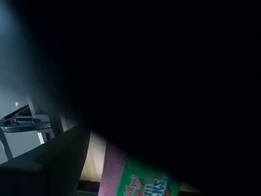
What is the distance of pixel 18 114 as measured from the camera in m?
0.228

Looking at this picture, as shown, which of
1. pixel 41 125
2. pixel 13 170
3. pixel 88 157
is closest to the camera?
pixel 13 170

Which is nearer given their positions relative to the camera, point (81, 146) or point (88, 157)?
point (81, 146)

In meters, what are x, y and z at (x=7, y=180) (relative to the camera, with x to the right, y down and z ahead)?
(-0.029, 0.019, 0.040)

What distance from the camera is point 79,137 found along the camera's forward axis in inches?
3.33

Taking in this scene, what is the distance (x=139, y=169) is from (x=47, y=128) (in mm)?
183

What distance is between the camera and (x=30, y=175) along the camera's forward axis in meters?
0.048

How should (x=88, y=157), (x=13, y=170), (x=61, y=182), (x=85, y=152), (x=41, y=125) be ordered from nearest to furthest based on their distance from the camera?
(x=13, y=170)
(x=61, y=182)
(x=85, y=152)
(x=41, y=125)
(x=88, y=157)

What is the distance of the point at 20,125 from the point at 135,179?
188 millimetres

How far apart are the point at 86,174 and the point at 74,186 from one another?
8.00 inches

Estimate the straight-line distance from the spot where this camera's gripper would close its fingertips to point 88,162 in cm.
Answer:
17.9

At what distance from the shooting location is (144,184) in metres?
0.082

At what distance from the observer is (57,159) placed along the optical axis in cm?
6.3

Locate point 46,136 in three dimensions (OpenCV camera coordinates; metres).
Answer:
(-0.113, 0.052, 0.231)

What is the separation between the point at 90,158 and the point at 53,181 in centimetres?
20.3

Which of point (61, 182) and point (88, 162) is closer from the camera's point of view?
point (61, 182)

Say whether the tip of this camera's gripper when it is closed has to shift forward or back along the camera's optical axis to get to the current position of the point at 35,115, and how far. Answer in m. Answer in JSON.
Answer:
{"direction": "forward", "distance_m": 0.117}

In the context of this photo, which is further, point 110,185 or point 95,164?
point 95,164

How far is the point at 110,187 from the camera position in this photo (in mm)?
87

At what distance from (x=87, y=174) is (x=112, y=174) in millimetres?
204

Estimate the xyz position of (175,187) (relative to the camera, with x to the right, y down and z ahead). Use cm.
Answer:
(2.0, 4.1, 8.0)

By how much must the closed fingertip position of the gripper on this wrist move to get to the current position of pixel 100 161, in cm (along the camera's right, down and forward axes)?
(-5.0, 7.1, 14.1)

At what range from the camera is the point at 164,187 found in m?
0.080

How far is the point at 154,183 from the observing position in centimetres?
8.1

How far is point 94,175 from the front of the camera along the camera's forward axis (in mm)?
262
